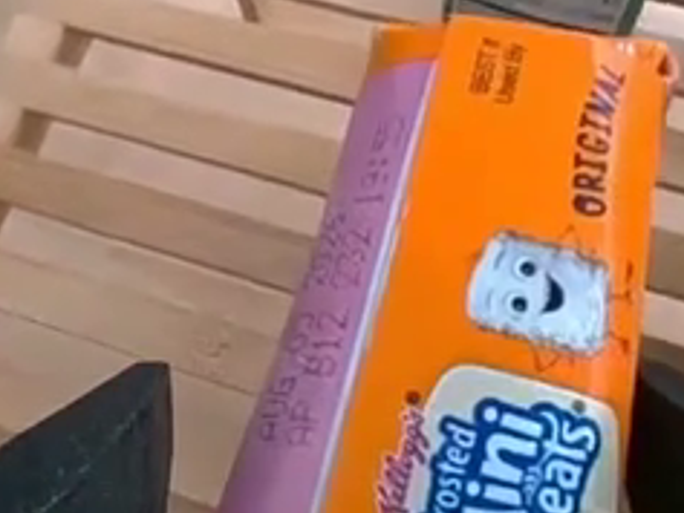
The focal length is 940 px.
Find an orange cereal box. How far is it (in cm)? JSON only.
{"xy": [457, 367], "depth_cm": 9.4}
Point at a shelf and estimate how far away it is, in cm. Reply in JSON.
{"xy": [96, 177], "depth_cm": 24.6}
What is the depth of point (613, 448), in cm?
9.0
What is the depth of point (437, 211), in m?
0.103
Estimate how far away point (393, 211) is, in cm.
10.4
